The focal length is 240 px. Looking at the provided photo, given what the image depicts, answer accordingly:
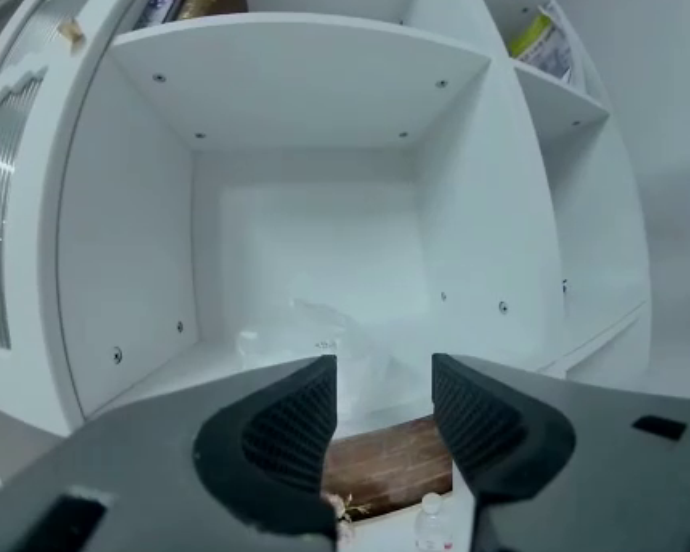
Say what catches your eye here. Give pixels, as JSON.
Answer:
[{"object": "pack", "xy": [337, 336]}]

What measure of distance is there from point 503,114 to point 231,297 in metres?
0.430

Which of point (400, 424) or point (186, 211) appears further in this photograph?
point (186, 211)

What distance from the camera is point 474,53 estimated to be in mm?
161

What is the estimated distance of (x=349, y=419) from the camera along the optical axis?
15.1cm

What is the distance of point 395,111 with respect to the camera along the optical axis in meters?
0.276

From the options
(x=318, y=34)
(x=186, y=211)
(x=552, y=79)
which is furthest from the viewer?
(x=186, y=211)

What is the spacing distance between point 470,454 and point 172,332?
0.345 meters

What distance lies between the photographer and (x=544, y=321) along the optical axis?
7.03 inches

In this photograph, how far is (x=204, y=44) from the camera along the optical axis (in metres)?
0.145

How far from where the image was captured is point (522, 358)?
7.24 inches

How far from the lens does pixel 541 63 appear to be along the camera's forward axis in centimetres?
26.3

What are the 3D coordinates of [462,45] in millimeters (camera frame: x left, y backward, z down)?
(-111, -157, -228)

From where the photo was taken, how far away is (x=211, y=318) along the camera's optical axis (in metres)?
0.365

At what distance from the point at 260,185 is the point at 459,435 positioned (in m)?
0.394

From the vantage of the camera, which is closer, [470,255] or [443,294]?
[470,255]

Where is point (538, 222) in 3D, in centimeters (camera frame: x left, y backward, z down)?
(-17.3, -17.2, -4.4)

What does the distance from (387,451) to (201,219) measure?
58.6 cm
